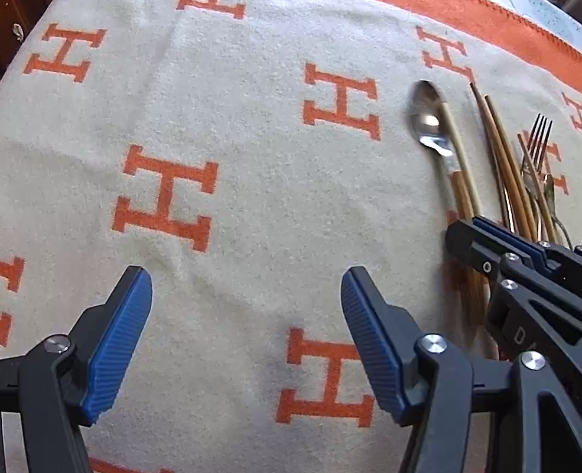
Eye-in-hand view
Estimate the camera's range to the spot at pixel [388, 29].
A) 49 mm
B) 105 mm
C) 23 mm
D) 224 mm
D
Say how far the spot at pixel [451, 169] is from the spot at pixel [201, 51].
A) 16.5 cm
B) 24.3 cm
A
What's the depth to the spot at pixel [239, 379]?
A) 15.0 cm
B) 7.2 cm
A
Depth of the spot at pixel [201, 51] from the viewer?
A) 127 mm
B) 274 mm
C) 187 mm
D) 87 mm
C
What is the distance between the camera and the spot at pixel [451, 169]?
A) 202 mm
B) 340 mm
A
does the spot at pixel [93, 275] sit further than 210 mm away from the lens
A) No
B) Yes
A
